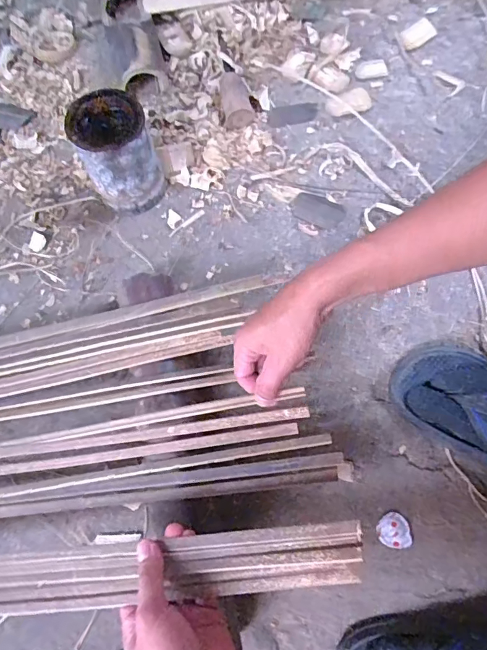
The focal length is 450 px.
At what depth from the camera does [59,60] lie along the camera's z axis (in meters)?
0.751

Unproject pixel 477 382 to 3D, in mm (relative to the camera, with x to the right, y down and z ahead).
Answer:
(277, 68, 531)

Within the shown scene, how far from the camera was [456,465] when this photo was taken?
53.3cm

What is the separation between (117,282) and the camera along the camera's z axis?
24.96 inches

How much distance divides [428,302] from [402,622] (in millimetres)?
375

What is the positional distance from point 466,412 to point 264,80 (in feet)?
1.930

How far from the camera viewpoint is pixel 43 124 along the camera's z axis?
0.725 m

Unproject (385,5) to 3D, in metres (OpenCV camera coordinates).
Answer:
(0.249, -0.558, 0.785)

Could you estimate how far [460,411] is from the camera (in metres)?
0.513

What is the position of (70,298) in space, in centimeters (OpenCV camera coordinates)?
(-24.4, -3.8, 63.3)

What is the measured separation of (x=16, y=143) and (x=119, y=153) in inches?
10.81

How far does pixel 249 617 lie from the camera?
500 mm

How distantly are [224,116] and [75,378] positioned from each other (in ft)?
1.492

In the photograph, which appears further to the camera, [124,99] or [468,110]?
[468,110]

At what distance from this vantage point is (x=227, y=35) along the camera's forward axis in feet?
2.442

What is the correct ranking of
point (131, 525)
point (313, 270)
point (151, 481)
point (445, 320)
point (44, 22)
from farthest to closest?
point (44, 22)
point (445, 320)
point (131, 525)
point (151, 481)
point (313, 270)

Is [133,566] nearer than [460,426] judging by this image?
Yes

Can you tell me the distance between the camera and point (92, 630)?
0.513 m

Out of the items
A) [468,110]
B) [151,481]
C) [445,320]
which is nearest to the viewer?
[151,481]

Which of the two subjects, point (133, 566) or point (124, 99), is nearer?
point (133, 566)

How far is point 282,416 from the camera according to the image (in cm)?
45.4

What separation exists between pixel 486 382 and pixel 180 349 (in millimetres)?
363

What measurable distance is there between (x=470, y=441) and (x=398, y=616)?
0.677 feet
